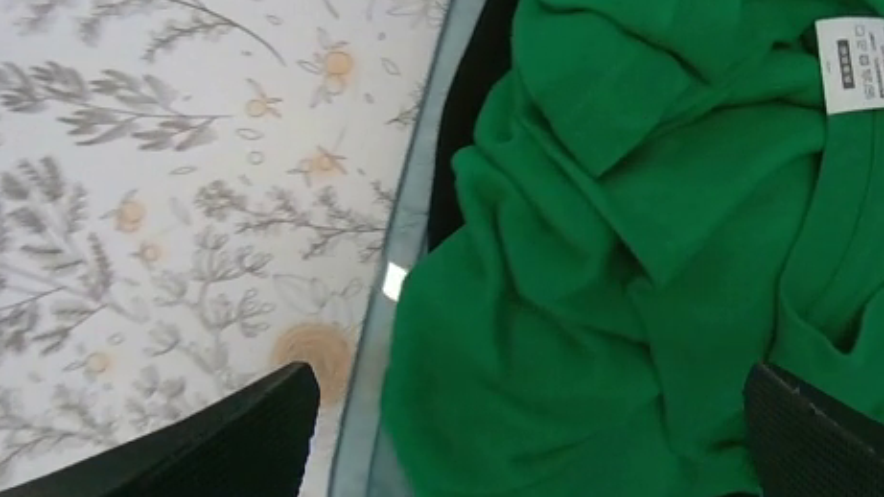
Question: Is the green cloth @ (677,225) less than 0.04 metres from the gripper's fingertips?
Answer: No.

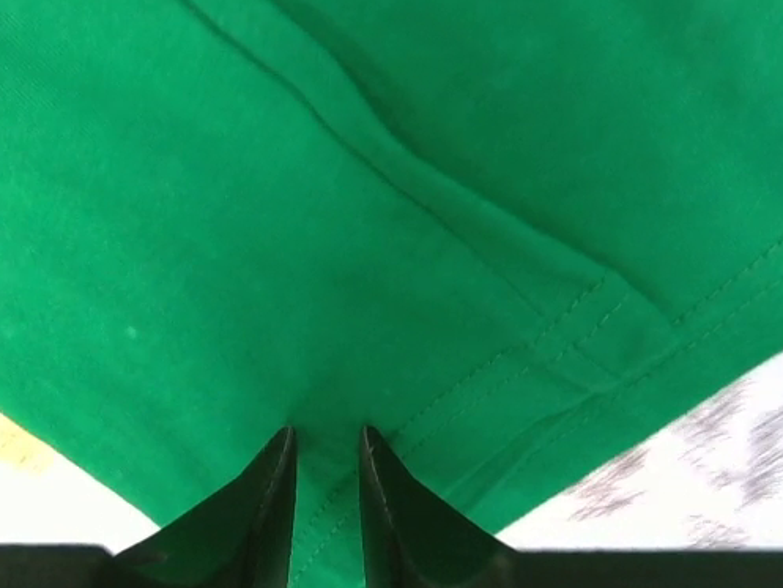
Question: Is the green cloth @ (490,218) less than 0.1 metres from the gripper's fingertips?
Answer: Yes.

